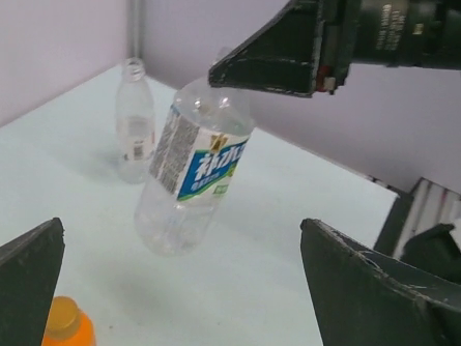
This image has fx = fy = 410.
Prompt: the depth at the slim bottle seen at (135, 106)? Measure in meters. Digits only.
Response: 0.621

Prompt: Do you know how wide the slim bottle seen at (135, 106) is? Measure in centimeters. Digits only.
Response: 5.9

